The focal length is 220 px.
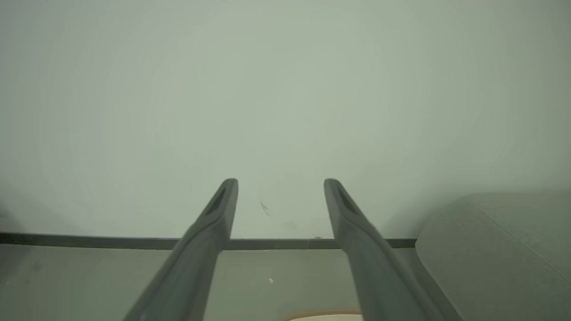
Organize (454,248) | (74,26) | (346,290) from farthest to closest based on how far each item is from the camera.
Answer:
(346,290) > (454,248) > (74,26)

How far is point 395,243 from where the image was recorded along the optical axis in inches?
30.46

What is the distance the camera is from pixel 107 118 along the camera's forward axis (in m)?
0.470

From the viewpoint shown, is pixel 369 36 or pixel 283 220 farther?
pixel 283 220

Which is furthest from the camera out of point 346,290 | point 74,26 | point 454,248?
point 346,290

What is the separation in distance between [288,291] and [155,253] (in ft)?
1.338

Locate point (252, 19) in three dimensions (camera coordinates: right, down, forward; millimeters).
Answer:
(-58, -255, 411)

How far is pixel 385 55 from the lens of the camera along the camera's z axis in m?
0.463

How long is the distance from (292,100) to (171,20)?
278mm

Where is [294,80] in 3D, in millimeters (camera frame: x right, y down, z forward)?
(23, -161, 472)

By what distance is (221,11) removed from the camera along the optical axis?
399 millimetres

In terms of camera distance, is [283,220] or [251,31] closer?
[251,31]

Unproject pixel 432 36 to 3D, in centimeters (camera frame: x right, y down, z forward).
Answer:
(31.5, -25.0, 45.0)

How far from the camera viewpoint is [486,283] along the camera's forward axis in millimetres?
429

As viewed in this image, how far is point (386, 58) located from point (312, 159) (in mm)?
286

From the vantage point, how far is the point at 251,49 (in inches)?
17.16

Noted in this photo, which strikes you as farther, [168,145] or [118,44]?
[168,145]

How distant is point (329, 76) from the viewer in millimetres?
475

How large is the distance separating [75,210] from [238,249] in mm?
464

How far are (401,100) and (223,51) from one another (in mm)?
413

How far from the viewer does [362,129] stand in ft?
1.778

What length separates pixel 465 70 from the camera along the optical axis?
1.608 ft

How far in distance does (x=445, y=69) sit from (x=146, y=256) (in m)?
0.929
